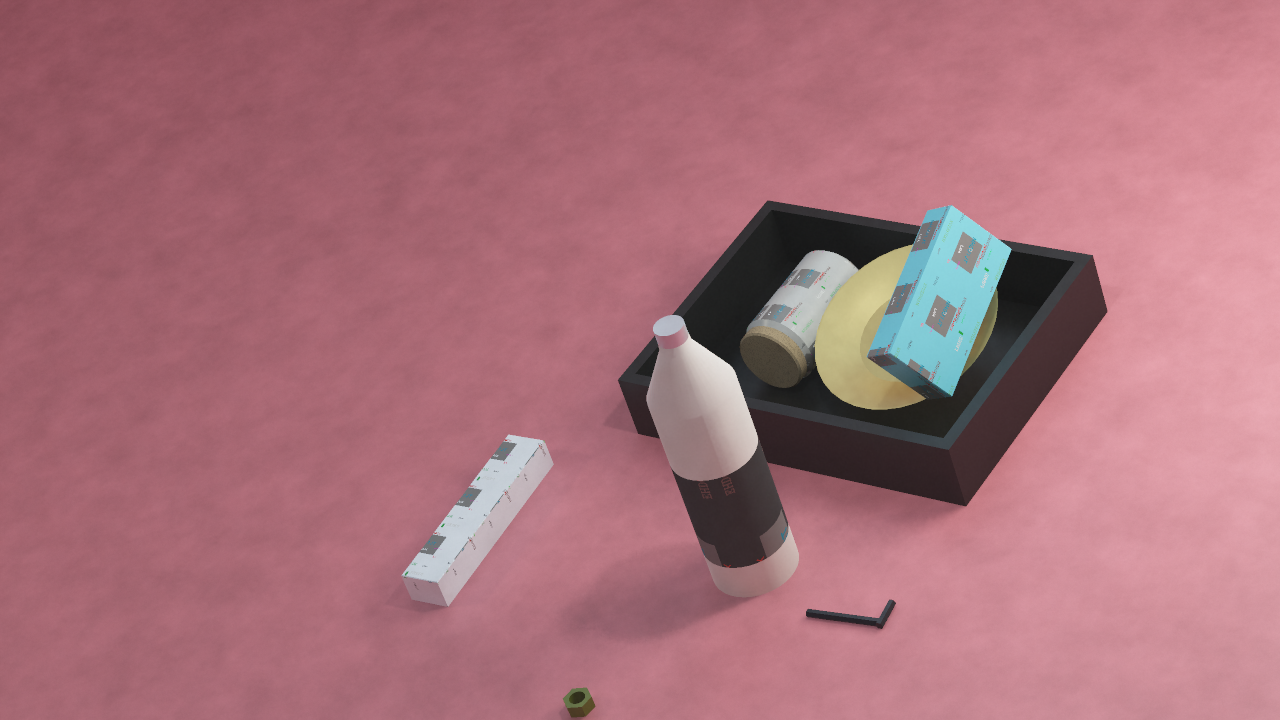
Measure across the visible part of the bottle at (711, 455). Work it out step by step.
Actual size ≈ 8.7 cm
Endpoints: (672, 470), (758, 439)
Size in pixels = sqrt((758 - 672)^2 + (470 - 439)^2) = 91 px
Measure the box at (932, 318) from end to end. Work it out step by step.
Actual size ≈ 17.9 cm
Endpoints: (906, 384), (973, 221)
Size in pixels = sqrt((973 - 906)^2 + (384 - 221)^2) = 176 px
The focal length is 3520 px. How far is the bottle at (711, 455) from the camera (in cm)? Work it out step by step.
Depth = focal length * actual size / size in pixels = 3520 * 8.7 / 91 = 336.5 cm
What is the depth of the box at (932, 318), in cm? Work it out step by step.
Depth = focal length * actual size / size in pixels = 3520 * 17.9 / 176 = 358.0 cm
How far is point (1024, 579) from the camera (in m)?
3.324
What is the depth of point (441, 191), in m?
4.107
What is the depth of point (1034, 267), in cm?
358.8
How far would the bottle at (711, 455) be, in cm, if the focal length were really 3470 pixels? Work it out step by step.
Depth = focal length * actual size / size in pixels = 3470 * 8.7 / 91 = 331.7 cm
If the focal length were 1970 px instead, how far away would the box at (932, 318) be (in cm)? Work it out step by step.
Depth = focal length * actual size / size in pixels = 1970 * 17.9 / 176 = 200.4 cm
